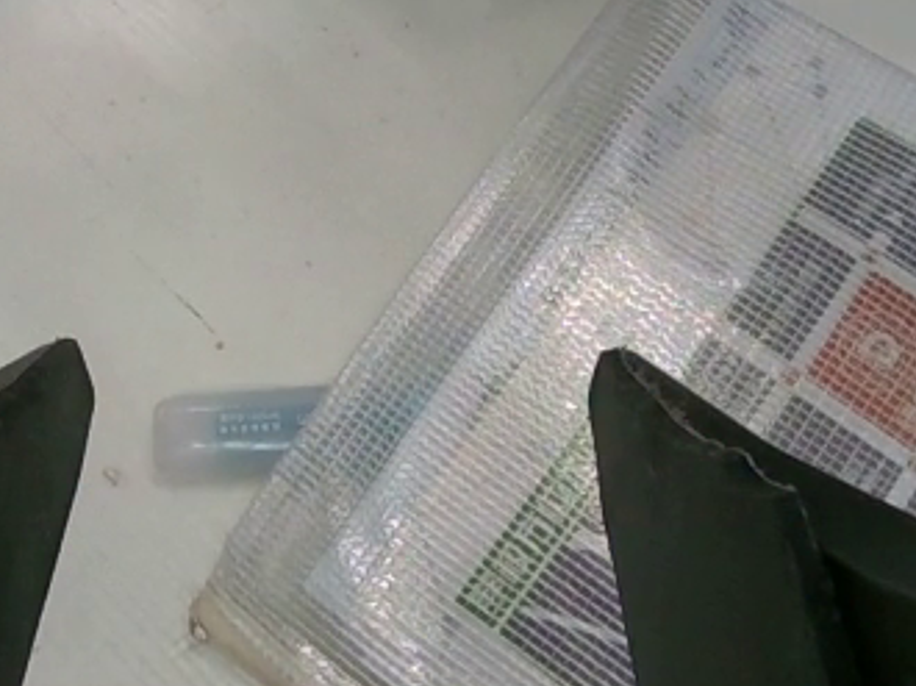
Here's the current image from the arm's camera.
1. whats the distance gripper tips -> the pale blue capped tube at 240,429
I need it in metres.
0.17 m
